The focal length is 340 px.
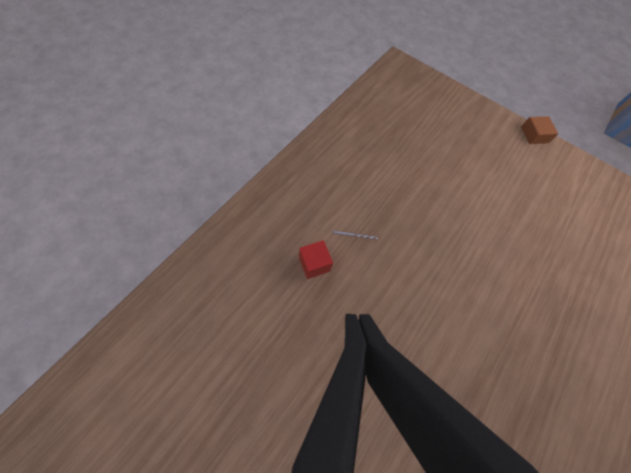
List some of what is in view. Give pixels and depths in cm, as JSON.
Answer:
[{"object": "block", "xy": [315, 259], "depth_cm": 41.1}]

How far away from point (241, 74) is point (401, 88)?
1.179 meters

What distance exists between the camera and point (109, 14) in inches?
65.20

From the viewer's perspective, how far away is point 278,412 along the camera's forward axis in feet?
1.202

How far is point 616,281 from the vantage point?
46.7 centimetres

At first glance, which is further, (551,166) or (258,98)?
(258,98)

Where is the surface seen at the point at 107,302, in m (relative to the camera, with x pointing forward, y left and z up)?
(1.074, 0.666, -0.212)

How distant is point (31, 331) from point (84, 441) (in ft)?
3.048

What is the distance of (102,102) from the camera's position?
1419 millimetres

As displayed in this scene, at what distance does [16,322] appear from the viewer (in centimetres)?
102.7

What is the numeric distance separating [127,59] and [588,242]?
1.833 m

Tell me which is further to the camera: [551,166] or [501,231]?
[551,166]

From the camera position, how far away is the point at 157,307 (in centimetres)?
40.4

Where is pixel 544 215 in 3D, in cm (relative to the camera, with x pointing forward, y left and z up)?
(50.5, -34.5, 3.2)

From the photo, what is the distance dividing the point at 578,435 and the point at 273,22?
1963 mm

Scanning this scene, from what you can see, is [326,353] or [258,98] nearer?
[326,353]

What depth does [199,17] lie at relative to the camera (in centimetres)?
170.1

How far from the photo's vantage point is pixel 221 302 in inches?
16.22
